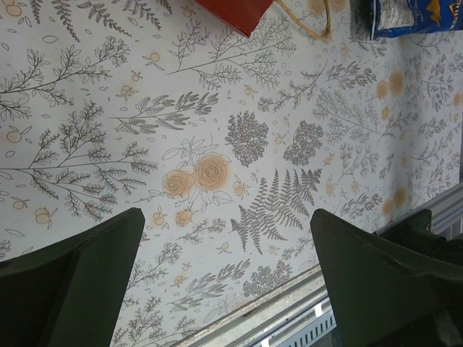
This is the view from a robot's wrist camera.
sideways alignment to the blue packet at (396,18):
24.6 centimeters to the right
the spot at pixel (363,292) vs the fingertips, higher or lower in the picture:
lower
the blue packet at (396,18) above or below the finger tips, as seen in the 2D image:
above
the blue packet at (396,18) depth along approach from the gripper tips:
36.2 centimeters
